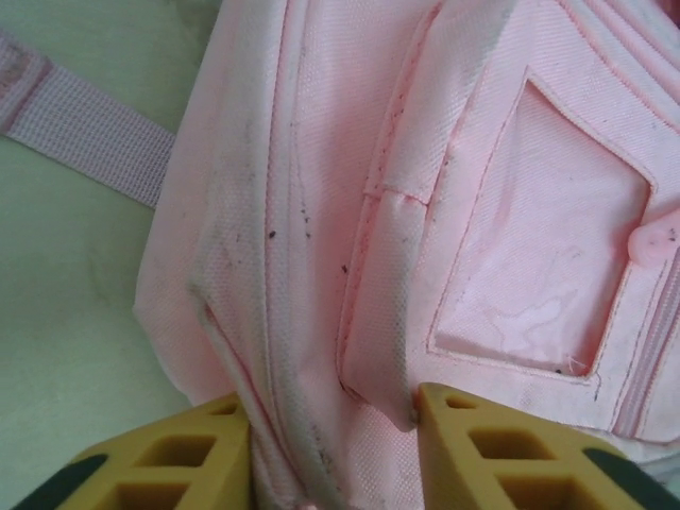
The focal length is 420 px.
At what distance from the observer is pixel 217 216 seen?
0.236 feet

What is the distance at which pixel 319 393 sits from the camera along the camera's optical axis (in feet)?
0.253

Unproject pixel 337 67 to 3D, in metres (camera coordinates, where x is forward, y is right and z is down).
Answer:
(0.087, 0.000, -0.039)

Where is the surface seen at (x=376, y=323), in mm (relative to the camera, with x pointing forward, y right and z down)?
(81, 8, 13)

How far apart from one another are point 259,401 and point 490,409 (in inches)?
1.67

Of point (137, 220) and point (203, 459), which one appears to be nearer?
point (203, 459)

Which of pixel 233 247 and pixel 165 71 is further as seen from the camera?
pixel 165 71

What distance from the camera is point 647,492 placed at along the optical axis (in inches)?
2.11

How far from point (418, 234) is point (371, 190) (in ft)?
0.044

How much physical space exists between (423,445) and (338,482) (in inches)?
0.73

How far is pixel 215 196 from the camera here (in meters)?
0.073

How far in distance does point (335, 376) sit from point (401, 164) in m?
0.044

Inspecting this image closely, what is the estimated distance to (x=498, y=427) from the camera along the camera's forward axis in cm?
7.2

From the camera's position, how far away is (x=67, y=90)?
113 mm

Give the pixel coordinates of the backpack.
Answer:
(478, 213)

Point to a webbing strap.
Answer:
(85,128)

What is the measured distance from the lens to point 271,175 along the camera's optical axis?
2.84 inches

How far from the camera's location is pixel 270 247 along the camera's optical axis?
72 mm
